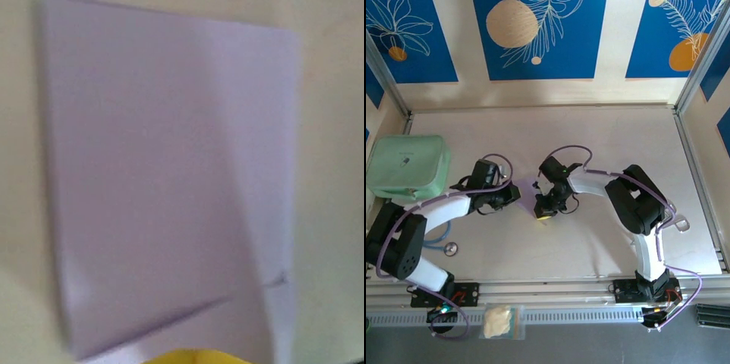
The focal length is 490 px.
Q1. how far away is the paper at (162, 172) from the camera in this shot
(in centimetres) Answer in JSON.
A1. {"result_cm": 15.3}

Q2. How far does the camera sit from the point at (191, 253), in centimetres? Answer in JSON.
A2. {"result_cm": 16.4}

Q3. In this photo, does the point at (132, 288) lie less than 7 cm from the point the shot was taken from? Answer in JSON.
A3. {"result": false}

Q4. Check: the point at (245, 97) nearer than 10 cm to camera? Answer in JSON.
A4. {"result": false}

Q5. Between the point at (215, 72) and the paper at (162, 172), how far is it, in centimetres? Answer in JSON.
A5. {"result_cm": 3.9}

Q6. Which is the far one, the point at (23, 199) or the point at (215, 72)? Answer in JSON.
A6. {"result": "point at (215, 72)"}

